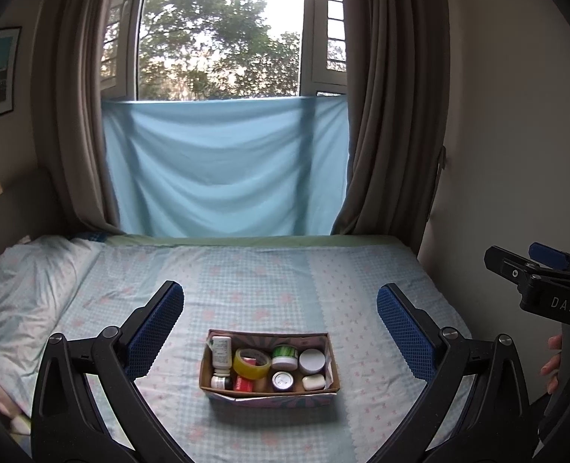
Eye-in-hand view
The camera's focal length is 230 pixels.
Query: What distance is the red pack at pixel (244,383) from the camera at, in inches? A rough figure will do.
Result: about 19 inches
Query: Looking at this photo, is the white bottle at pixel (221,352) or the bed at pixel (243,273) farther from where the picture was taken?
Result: the bed
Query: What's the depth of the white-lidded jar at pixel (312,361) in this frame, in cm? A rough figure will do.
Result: about 54 centimetres
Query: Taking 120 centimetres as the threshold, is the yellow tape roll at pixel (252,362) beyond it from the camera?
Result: no
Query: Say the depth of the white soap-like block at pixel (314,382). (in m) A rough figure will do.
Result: about 0.51 metres
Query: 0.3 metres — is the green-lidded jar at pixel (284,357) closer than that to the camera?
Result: no
